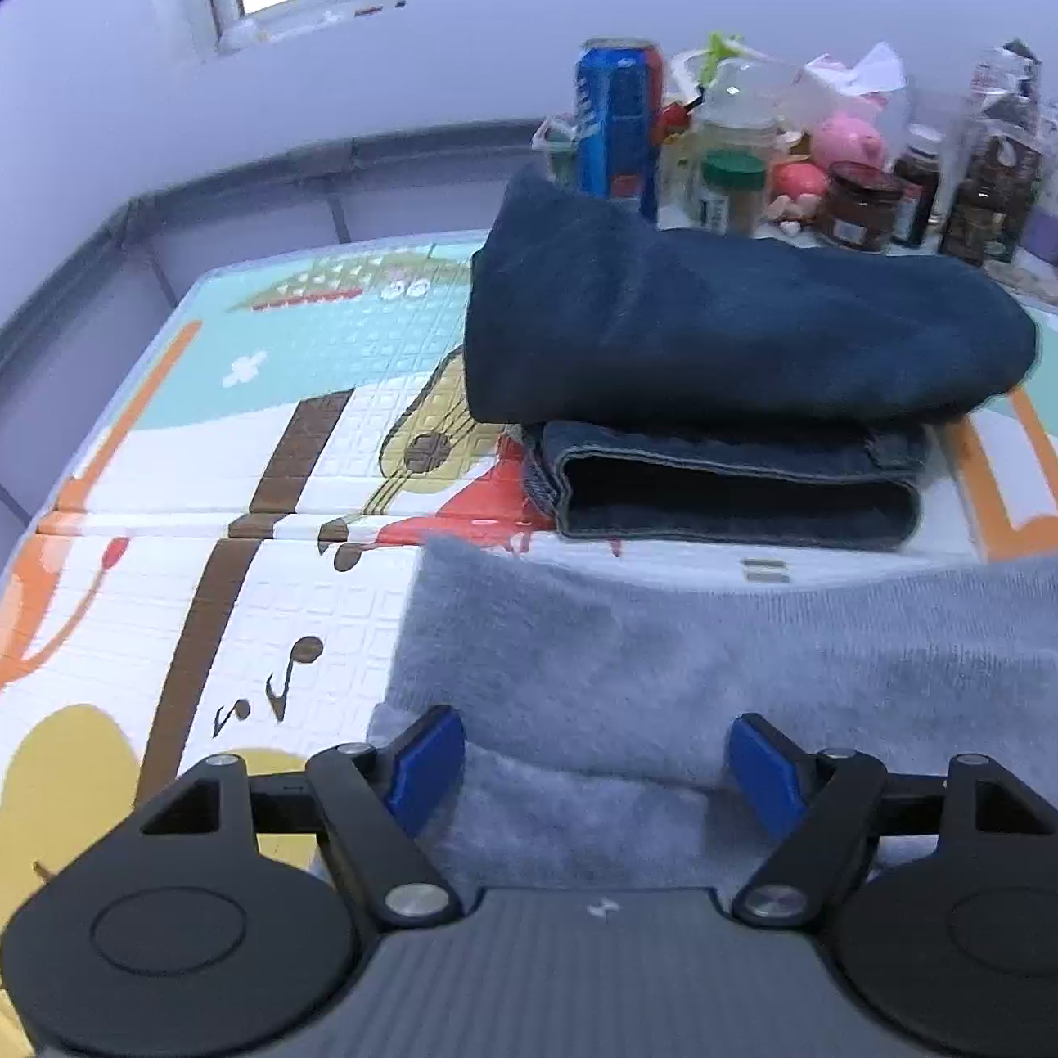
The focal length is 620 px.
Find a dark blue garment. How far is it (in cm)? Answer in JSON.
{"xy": [836, 483], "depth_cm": 24.5}
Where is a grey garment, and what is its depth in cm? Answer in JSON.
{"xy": [1046, 628], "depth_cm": 17.2}
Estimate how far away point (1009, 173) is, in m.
0.388
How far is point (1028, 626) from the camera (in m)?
0.173
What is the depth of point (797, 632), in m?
0.176
